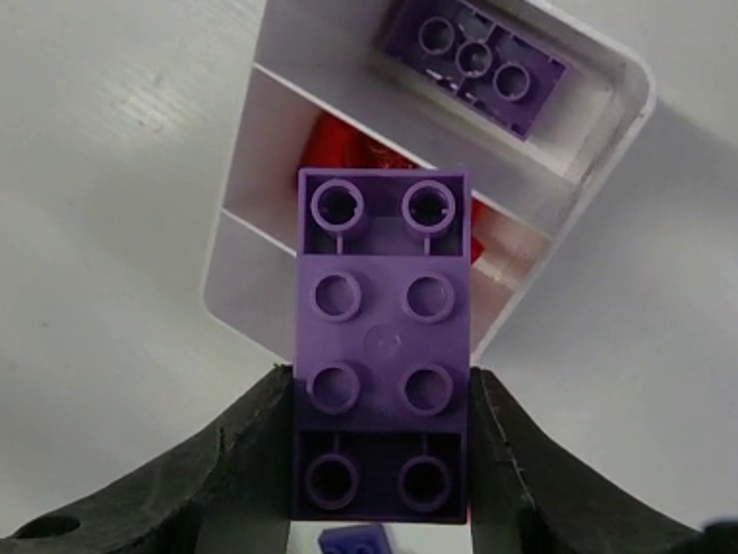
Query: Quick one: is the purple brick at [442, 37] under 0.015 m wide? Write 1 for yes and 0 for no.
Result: 0
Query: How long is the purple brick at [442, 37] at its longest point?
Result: 0.064 m
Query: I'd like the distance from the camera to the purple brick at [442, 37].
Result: 0.279 m
